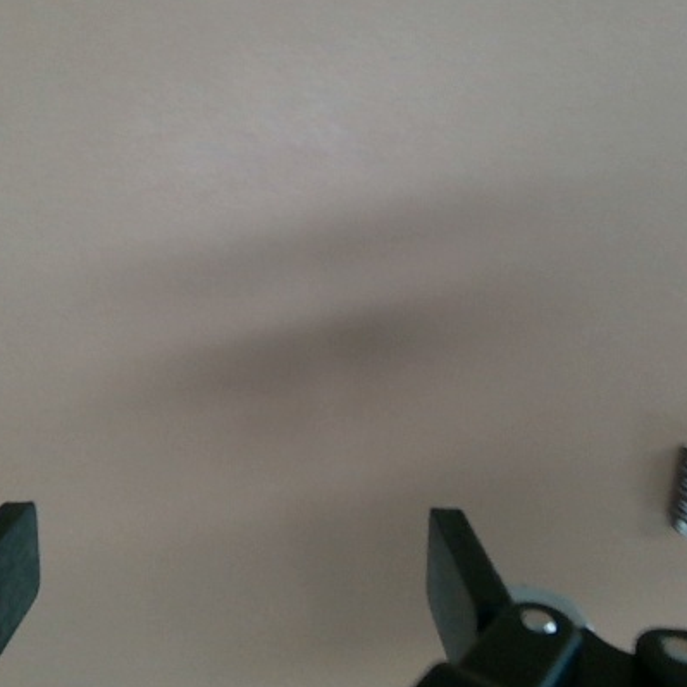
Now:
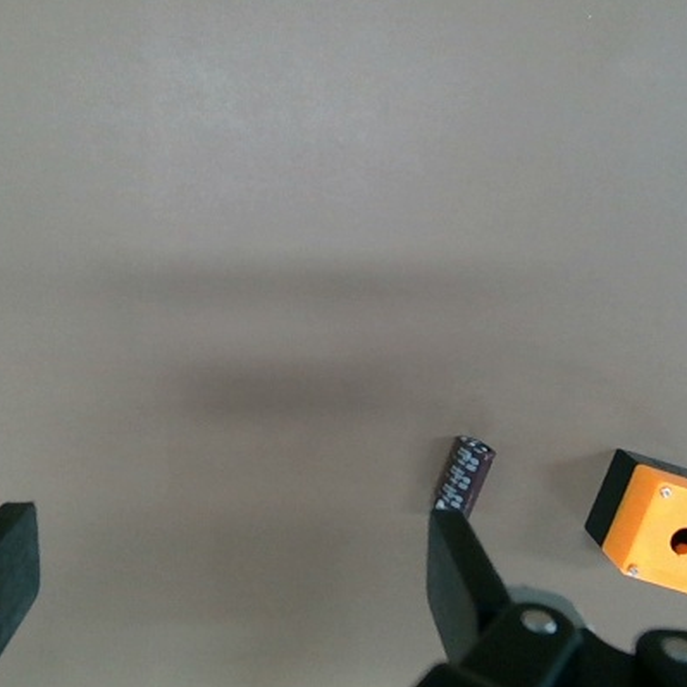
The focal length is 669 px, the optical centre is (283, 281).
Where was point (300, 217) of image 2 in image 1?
[456, 254]
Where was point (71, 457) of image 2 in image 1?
[269, 557]
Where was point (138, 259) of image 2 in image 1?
[293, 339]
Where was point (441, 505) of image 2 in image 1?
[684, 526]
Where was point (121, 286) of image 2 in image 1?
[281, 371]
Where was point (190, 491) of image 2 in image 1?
[401, 566]
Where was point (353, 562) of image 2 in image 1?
[594, 603]
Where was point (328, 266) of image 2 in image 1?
[497, 297]
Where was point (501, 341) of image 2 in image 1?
out of view
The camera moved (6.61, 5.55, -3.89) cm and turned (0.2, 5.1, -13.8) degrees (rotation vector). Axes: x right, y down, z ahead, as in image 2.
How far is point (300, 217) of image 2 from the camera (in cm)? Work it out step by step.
In image 1: (456, 254)
Lens distortion: small
Without the rotation = (456, 254) rotated by (-0.2, -5.1, 13.8) degrees = (395, 291)
Parallax in x = 395 - 300 = 95 px
Pixels from centre = 395 - 283 = 112 px
Depth = (focal length * move right - pixels from centre * move ahead) / parallax = (669 * 6.61 - 112 * (-3.89)) / 95 = (4422.09 - (-435.68)) / 95 = 4857.77 / 95 = 51.1 cm
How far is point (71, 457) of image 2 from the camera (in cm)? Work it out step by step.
In image 1: (269, 557)
Lens distortion: small
Without the rotation = (269, 557) rotated by (-0.2, -5.1, 13.8) degrees = (143, 544)
Parallax in y = 544 - 457 = 87 px
Pixels from centre = 544 - 281 = 263 px
Depth = (focal length * move down - pixels from centre * move ahead) / parallax = (669 * 5.55 - 263 * (-3.89)) / 87 = (3712.95 - (-1023.07)) / 87 = 4736.02 / 87 = 54.4 cm
